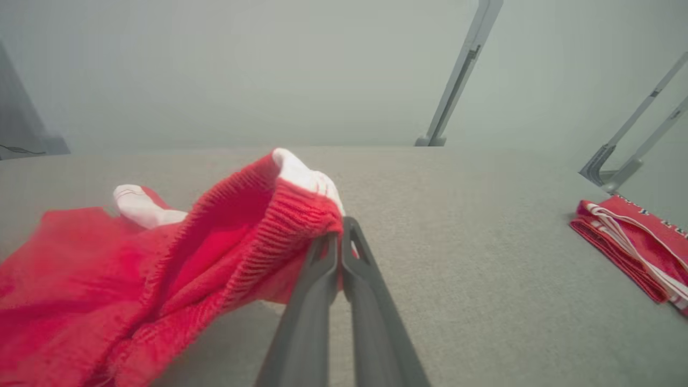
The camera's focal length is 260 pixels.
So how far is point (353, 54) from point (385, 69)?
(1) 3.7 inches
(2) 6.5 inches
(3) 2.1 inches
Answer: 1
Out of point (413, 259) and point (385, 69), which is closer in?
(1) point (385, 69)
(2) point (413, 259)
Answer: 2
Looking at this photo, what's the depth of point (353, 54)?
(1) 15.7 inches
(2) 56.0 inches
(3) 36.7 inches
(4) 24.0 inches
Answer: 4
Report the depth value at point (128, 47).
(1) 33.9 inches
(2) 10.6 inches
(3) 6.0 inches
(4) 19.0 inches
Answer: 4
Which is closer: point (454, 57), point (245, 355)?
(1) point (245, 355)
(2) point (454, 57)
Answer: 1
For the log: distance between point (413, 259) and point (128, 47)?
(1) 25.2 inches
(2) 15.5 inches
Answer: 1
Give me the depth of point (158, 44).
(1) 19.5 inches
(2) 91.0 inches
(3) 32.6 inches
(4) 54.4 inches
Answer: 1
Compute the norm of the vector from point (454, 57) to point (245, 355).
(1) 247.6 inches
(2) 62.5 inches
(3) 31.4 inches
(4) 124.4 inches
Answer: 3
